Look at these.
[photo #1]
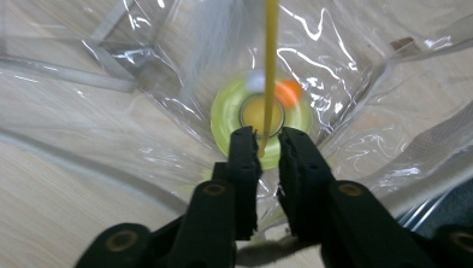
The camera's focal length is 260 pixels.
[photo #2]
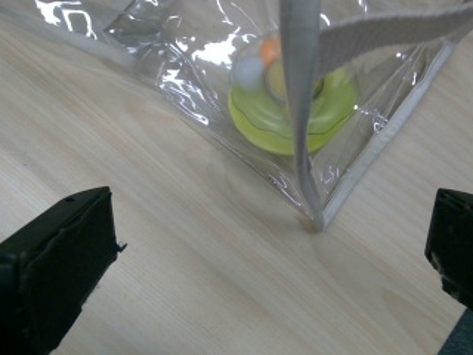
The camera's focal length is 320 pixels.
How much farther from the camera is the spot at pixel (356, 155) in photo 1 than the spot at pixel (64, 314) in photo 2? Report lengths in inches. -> 8.5 inches
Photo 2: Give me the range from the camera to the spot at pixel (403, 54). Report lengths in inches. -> Around 10.6 inches
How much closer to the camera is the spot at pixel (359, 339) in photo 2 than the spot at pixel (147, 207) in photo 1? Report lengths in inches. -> 1.4 inches
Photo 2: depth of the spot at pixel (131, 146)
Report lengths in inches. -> Around 10.0 inches
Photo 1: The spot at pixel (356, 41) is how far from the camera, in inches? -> Around 10.5 inches
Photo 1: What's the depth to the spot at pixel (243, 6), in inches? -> Around 10.0 inches
